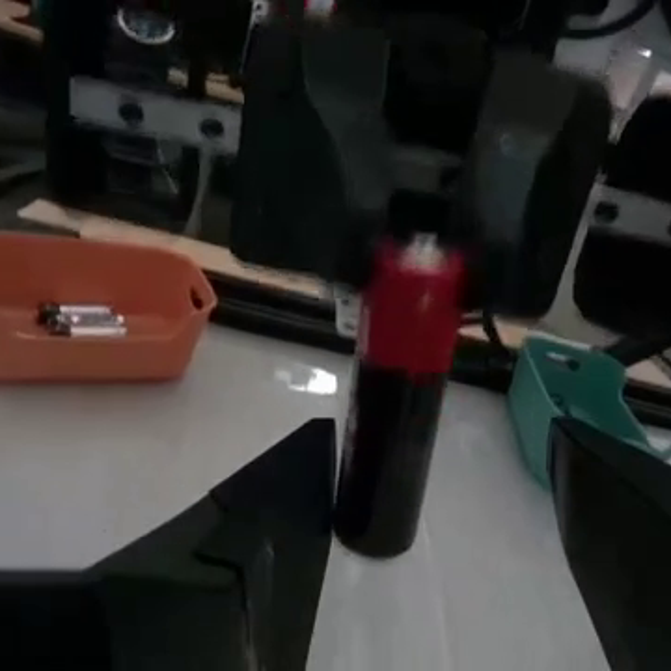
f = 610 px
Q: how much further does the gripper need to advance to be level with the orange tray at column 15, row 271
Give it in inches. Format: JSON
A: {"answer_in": 12.1}
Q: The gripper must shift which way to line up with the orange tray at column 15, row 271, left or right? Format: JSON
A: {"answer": "left"}
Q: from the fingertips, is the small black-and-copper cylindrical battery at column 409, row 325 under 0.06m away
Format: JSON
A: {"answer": true}
